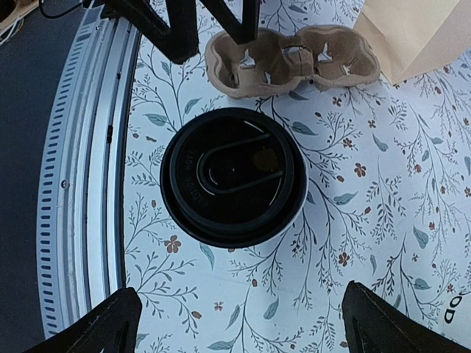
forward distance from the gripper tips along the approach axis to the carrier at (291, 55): 234 millimetres
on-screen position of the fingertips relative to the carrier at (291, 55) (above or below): below
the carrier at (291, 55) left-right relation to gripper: right
